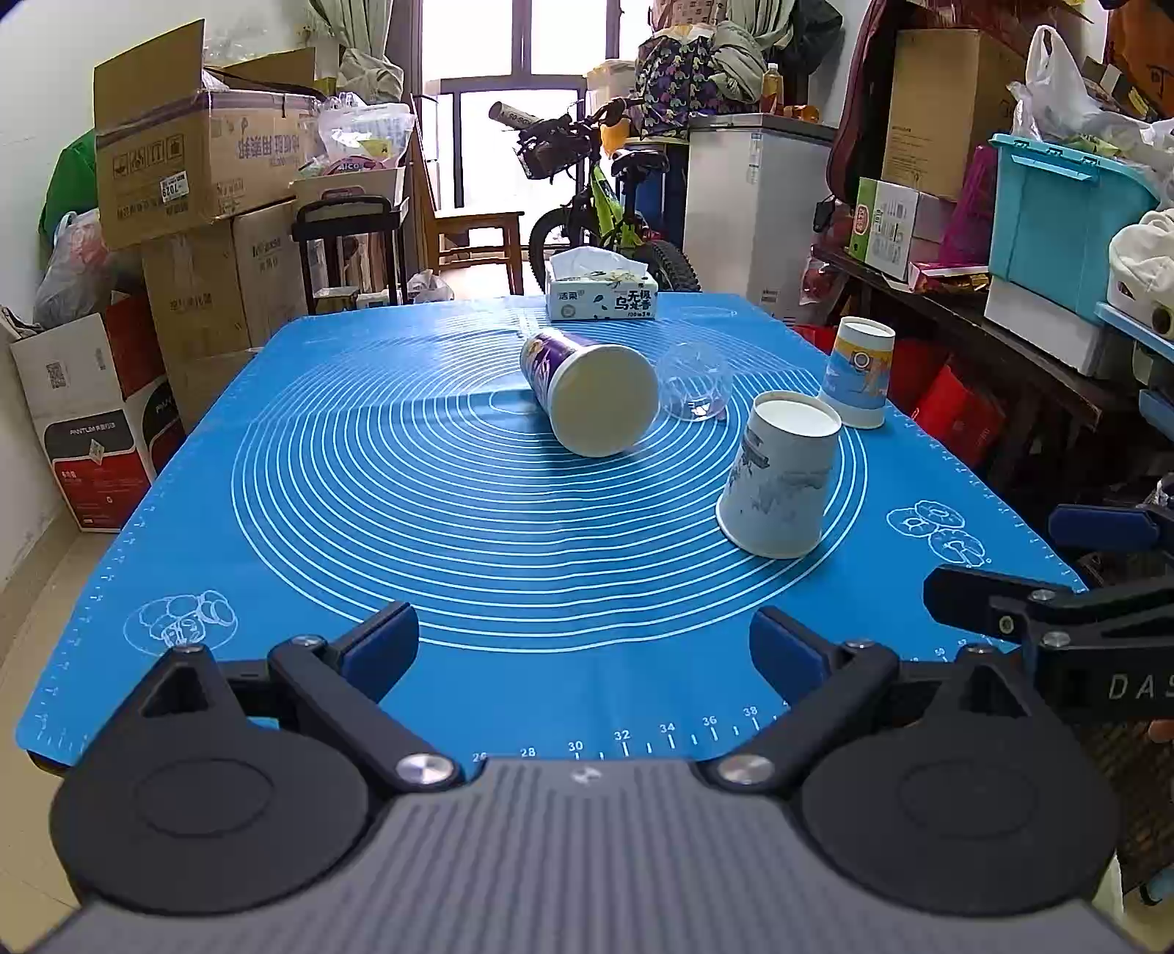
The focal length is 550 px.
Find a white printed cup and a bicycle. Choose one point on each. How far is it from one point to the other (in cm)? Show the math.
White printed cup: pixel (780, 474), depth ≈ 28.4 cm
Bicycle: pixel (595, 199), depth ≈ 146.9 cm
Gap in the image plane ≈ 83.0 cm
Depth gap = 146.9 − 28.4 = 118.5 cm
Distance = √(gap in the image plane² + depth gap²) = √(83.0² + 118.5²) = 144.7 cm
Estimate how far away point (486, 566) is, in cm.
29.8
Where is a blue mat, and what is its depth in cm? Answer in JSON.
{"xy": [367, 500], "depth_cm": 34.6}
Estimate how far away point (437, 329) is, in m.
0.633
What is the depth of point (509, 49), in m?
2.402
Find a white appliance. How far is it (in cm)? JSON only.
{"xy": [756, 206], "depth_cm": 141.0}
